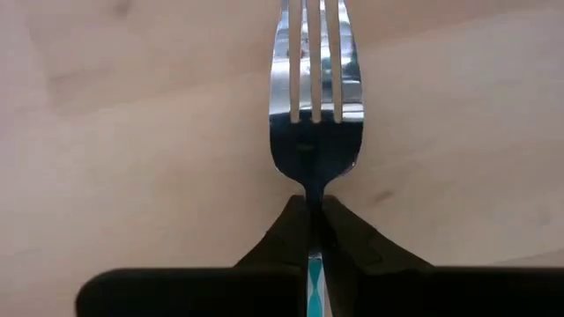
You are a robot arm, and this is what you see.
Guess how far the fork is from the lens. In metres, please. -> 0.100 metres
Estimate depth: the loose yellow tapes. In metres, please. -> I don't see any loose yellow tapes in this image.
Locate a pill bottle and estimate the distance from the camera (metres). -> I can't find the pill bottle in this picture.
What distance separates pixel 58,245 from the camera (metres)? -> 0.110 metres
